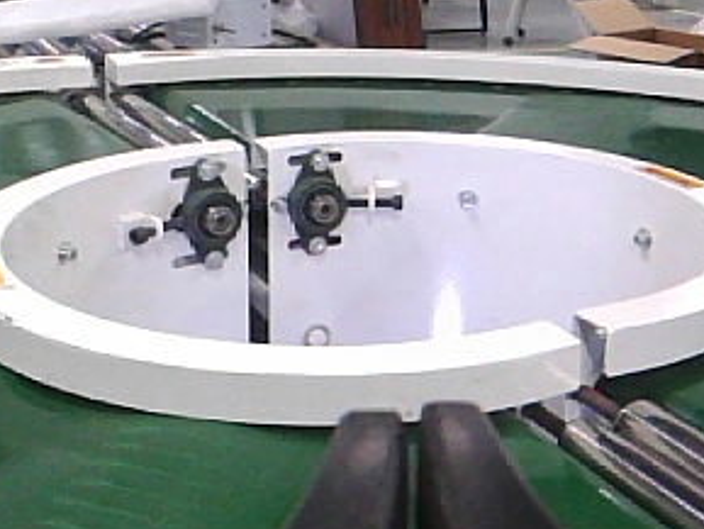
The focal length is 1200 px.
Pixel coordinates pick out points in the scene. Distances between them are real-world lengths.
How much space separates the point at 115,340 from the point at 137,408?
0.141 ft

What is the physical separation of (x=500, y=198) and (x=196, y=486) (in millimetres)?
637

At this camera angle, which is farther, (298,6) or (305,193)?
(298,6)

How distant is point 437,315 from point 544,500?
60.1 cm

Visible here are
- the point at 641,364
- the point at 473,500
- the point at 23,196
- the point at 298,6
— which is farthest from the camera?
the point at 298,6

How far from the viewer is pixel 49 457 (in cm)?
66.5

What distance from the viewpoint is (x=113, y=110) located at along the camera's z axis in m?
1.497

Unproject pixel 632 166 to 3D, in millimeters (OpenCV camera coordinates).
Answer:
(265, -92, 1124)

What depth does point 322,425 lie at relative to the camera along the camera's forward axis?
0.688 metres

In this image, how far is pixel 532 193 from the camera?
118.4cm

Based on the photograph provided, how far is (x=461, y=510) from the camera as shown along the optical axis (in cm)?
9.5

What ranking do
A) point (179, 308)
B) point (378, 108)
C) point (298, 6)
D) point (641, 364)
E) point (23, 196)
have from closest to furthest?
point (641, 364), point (23, 196), point (179, 308), point (378, 108), point (298, 6)

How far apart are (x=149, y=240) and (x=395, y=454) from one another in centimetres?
102.9

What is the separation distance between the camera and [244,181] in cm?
116.8

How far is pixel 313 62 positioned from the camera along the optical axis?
1.729 metres

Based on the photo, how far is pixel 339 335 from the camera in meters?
1.256

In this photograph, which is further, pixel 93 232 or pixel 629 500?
pixel 93 232

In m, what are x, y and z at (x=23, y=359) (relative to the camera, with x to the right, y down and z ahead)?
(-0.198, 0.057, 0.744)

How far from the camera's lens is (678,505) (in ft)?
2.039

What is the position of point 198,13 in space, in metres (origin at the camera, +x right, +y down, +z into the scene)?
(-0.260, -0.429, 2.038)

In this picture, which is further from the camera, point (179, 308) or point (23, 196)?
point (179, 308)

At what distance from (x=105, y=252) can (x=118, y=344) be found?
0.376 m

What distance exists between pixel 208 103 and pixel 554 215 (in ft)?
1.914
